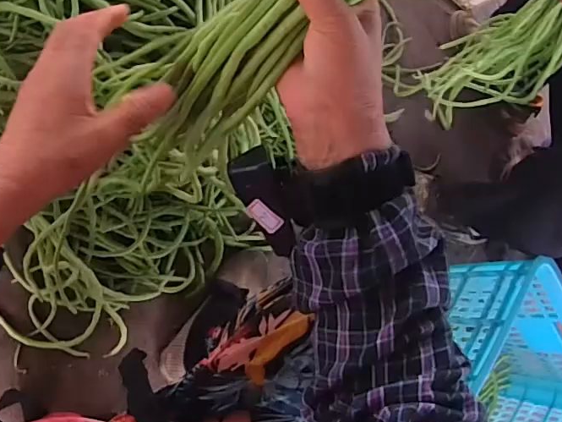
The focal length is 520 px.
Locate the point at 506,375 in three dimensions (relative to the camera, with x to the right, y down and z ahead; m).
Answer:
(0.529, 0.332, 1.036)

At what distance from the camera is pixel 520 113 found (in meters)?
1.109

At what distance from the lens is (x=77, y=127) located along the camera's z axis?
271mm

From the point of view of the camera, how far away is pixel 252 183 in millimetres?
329

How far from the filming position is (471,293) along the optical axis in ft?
2.539

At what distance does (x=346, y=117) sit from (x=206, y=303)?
52.7 centimetres

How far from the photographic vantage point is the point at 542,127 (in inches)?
50.32

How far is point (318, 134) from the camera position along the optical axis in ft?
1.001

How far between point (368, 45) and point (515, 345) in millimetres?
875

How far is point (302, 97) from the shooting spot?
0.305m

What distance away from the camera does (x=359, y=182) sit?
296 millimetres

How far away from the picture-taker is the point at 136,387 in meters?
0.496

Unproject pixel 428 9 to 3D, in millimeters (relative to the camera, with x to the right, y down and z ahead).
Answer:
(381, -455, 1129)

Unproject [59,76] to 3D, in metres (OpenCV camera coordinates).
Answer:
(-0.124, -0.081, 0.275)
